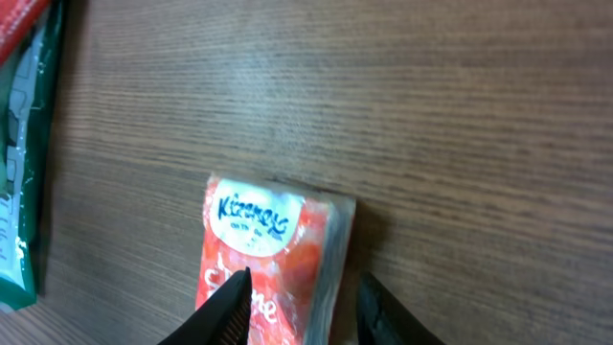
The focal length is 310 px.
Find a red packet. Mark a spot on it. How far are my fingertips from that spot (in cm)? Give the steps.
Where the fingertips would meet: pixel (302, 285), depth ~ 9.5 cm
Red packet: pixel (278, 225), depth ~ 10.9 cm
Forward = object depth - fingertip depth = 10.9 - 9.5 = 1.4 cm
Right of the fingertips ~ -0.9 cm
Down from the fingertips ~ -1.6 cm
Straight-line distance = sqrt(forward**2 + right**2 + down**2) = sqrt(1.4**2 + (-0.9)**2 + (-1.6)**2) = 2.3 cm
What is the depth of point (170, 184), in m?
0.166
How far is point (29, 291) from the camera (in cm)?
22.4
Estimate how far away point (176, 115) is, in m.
0.163
